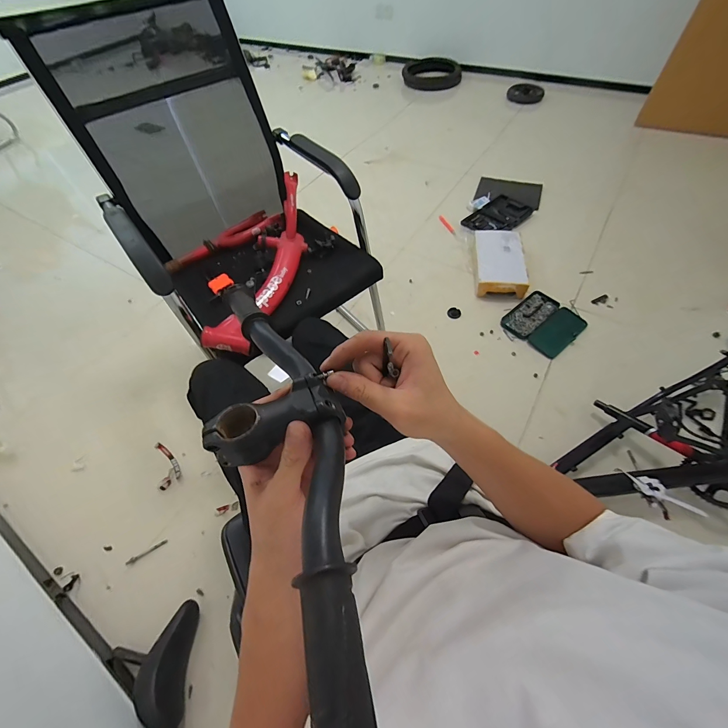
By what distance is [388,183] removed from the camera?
2017 mm

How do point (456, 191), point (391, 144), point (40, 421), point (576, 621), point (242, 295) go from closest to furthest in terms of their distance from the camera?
point (576, 621) < point (242, 295) < point (40, 421) < point (456, 191) < point (391, 144)

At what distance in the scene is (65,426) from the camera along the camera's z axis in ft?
3.75

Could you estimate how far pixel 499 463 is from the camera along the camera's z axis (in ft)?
0.99

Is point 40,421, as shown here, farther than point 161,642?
Yes

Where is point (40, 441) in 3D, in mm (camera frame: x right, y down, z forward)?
(-1100, 263, 1116)

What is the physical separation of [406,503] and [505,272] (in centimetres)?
133.1

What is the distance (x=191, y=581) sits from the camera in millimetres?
881

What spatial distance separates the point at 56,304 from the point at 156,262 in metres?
1.34

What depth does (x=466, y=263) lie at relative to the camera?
152.2 cm

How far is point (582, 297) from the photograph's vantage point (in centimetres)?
134.7

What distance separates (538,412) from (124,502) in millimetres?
1369

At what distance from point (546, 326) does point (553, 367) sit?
199mm

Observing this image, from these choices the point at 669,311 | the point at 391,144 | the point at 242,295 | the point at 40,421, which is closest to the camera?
the point at 242,295

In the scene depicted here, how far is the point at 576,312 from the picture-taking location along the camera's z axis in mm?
1342

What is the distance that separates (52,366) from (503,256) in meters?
1.97

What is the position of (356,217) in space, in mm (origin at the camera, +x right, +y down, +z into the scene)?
(-21, -387, 863)

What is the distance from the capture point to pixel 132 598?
87.1 centimetres

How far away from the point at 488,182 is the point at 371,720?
2.14 meters

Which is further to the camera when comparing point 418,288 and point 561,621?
point 418,288

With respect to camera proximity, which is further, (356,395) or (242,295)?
(242,295)

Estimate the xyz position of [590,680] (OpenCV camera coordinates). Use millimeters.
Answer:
(123, 171, 178)

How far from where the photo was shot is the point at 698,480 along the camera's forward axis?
901mm
